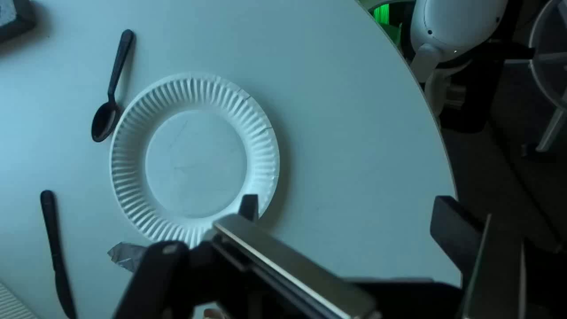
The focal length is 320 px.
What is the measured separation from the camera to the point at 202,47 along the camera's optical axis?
1.407ft

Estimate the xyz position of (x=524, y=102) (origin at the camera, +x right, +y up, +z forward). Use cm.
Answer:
(98.4, 24.2, 133.4)

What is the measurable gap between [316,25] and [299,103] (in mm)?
99

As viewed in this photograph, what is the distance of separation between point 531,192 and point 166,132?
147.2 centimetres

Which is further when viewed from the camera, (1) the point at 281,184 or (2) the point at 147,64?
(2) the point at 147,64

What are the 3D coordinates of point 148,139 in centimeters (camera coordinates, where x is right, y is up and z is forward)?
(-18.1, 2.9, 43.3)

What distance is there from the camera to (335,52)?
39.9 cm

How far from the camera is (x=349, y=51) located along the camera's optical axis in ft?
1.301

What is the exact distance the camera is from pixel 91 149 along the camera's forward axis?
0.455 metres

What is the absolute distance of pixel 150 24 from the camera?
442 mm

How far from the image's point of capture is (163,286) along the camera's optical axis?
0.084m

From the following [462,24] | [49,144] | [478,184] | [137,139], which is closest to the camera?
[462,24]

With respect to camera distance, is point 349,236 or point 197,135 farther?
point 197,135

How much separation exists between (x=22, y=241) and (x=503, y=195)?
155.2 cm

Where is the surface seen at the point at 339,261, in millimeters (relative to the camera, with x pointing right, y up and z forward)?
(67, -122, 395)

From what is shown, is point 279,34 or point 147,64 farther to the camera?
point 147,64

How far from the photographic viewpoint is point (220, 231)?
0.114 metres

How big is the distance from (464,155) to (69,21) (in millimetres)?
1414

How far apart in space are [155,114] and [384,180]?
11.83 inches

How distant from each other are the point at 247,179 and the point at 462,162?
1251 mm

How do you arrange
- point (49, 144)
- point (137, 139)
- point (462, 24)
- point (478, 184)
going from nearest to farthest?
point (462, 24) → point (137, 139) → point (49, 144) → point (478, 184)

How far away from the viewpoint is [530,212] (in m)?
1.323

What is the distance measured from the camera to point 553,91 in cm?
112.1
